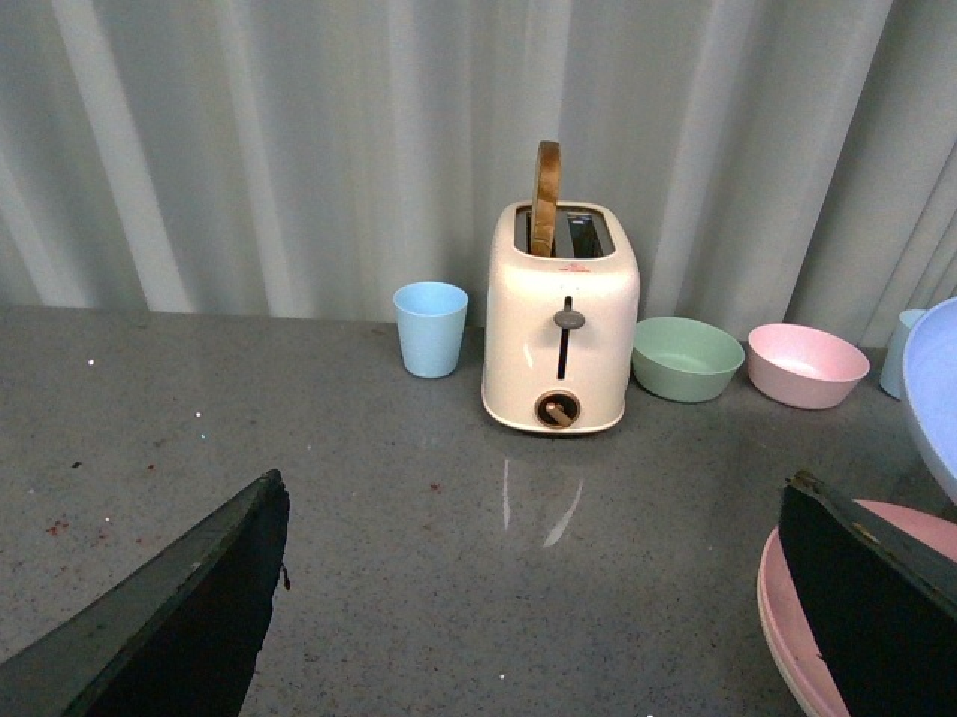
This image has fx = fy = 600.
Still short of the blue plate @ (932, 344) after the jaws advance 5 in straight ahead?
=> yes
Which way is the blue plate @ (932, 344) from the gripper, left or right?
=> right
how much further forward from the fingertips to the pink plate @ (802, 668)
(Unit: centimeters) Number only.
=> 14.2
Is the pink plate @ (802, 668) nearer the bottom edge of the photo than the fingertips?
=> yes
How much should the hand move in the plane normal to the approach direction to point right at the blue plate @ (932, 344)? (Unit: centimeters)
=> 27.5 right; 10.2 down
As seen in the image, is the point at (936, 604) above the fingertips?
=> no
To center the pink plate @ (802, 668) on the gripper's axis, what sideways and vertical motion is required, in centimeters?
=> 18.9 right; 27.0 down
